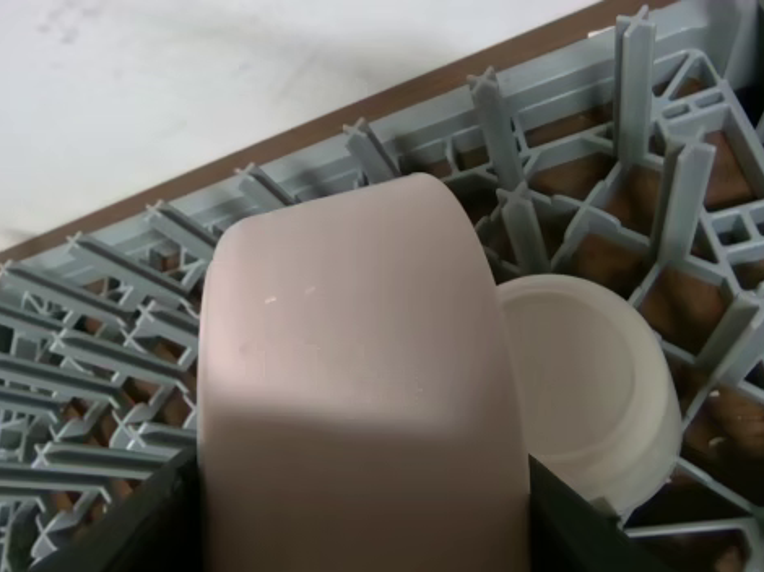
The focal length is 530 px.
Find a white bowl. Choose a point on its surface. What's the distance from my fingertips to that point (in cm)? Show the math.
Where the fingertips would meet: at (341, 480), depth ≈ 9.5 cm
White bowl: at (590, 368), depth ≈ 12.9 cm
Ahead = object depth - fingertip depth = 12.9 - 9.5 = 3.4 cm
Right of the fingertips ≈ 6.1 cm
Down from the fingertips ≈ -1.5 cm
Total distance = √(ahead² + right² + down²) = √(3.4² + 6.1² + (-1.5)²) = 7.1 cm
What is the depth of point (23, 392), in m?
0.336
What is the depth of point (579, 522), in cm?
7.1
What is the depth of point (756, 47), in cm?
21.2
